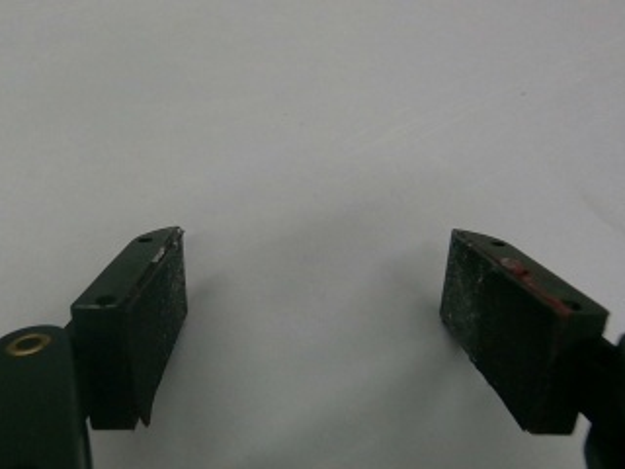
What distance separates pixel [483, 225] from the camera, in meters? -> 0.163 m
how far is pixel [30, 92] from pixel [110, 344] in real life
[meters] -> 0.155 m
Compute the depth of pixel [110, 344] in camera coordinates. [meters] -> 0.067 m
